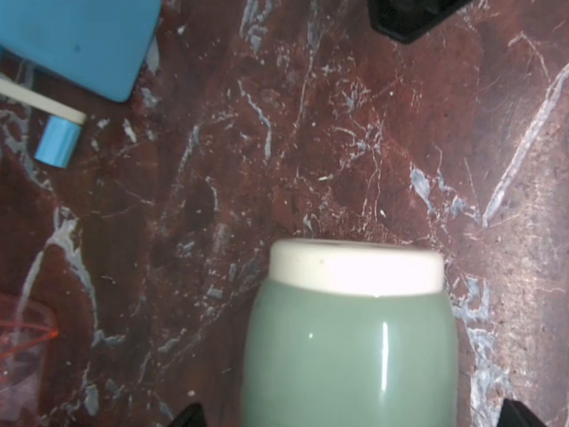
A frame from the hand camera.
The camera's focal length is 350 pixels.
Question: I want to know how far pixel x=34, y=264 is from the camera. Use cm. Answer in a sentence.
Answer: I'd say 19.5 centimeters.

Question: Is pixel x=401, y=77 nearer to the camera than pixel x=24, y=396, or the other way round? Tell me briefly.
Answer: Going with pixel x=401, y=77.

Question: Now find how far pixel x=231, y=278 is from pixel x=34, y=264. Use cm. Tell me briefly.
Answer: Close to 9.6 centimeters.

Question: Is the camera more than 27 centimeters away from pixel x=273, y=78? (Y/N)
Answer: N

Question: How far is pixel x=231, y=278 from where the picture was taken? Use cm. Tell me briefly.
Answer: Approximately 17.0 centimeters.

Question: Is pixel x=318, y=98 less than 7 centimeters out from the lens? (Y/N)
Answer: N

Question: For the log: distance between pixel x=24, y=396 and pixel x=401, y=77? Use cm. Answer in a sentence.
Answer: My estimate is 22.6 centimeters.

